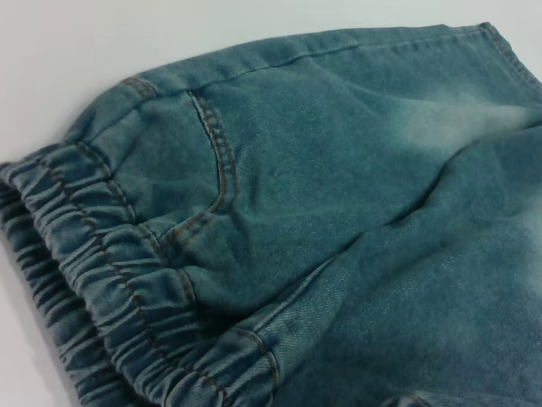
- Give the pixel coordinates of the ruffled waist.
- (87, 295)
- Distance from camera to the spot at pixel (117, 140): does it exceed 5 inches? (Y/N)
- Y.
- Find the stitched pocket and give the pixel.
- (209, 170)
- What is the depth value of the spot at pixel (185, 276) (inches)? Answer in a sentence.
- The photo places the spot at pixel (185, 276) at a depth of 8.0 inches.
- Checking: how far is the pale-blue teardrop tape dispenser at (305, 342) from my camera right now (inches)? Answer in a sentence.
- I can't find the pale-blue teardrop tape dispenser in this picture.
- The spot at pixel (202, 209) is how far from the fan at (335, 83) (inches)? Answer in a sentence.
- I don't see the fan anywhere in the frame.
